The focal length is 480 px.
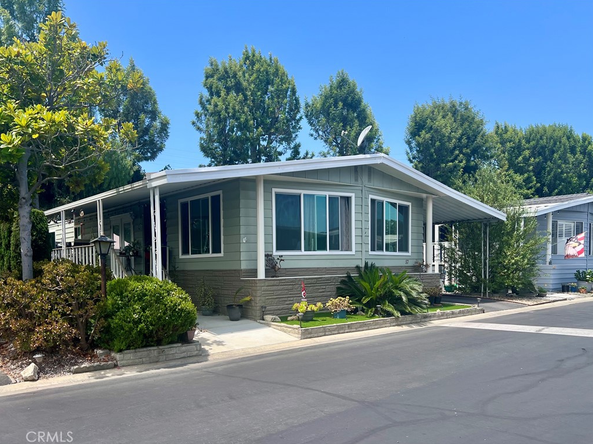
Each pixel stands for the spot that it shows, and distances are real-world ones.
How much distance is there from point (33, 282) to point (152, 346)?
2269 mm

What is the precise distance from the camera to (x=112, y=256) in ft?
35.4

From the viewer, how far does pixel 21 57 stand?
9.10 meters

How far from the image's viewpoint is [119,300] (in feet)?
26.7

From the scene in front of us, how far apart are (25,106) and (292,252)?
22.9 ft

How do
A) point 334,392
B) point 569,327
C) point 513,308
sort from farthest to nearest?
point 513,308 > point 569,327 > point 334,392

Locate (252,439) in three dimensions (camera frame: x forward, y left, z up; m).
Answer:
(4.58, 0.42, -2.08)

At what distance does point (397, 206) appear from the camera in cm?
1557

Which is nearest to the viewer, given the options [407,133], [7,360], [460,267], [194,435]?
[194,435]

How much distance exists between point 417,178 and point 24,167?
1066 cm

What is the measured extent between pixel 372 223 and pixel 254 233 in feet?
13.7

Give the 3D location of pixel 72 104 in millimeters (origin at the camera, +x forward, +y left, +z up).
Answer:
(10450, 4886, 2574)

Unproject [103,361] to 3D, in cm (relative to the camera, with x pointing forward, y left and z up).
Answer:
(782, 315, -228)

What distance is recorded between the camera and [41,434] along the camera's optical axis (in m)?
4.77

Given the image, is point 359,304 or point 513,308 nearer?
point 359,304

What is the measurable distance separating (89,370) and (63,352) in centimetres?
67

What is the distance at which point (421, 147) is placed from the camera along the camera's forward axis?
104 ft

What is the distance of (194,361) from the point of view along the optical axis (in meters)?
8.35

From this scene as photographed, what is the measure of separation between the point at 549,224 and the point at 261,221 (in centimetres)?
1427

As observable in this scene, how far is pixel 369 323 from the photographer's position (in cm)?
1164

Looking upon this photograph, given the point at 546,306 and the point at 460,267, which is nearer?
the point at 546,306

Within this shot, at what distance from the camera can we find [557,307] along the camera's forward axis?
1610 cm

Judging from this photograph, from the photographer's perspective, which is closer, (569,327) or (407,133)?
(569,327)
